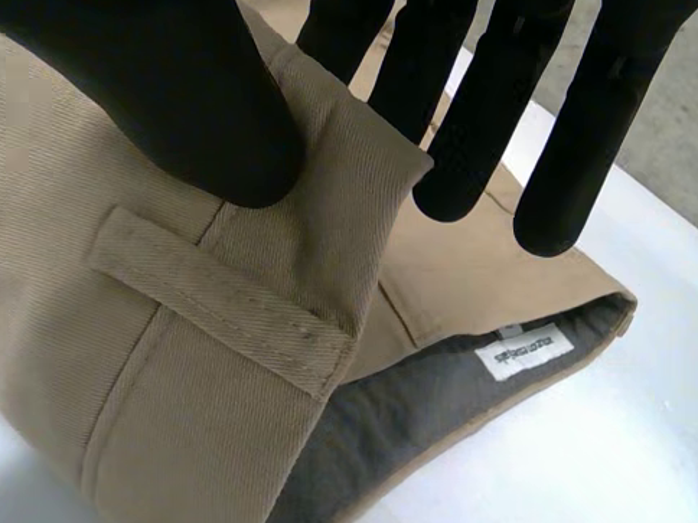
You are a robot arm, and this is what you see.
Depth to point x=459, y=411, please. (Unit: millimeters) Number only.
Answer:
221
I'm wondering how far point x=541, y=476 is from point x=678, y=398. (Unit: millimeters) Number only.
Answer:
137
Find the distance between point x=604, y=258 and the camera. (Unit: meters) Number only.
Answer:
0.403
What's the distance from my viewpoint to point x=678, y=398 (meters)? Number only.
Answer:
0.309
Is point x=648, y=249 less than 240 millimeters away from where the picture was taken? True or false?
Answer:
False
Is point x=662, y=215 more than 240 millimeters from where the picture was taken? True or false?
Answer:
True
